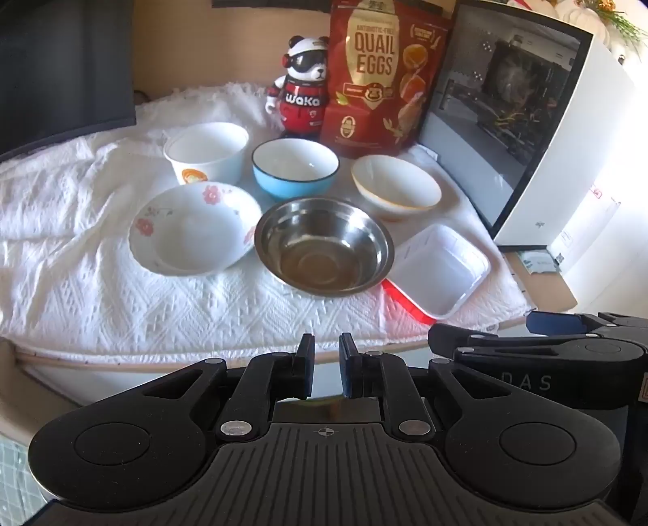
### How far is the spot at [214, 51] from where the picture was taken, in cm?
That's 50.1 centimeters.

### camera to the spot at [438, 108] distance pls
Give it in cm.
I'd estimate 61.2 centimeters.

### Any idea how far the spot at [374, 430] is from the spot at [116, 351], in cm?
My estimate is 33.8 centimeters.

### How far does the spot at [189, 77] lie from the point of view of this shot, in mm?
530 millimeters from the camera.

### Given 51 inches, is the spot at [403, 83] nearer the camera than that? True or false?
True.

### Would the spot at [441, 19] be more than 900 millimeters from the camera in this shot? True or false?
False.

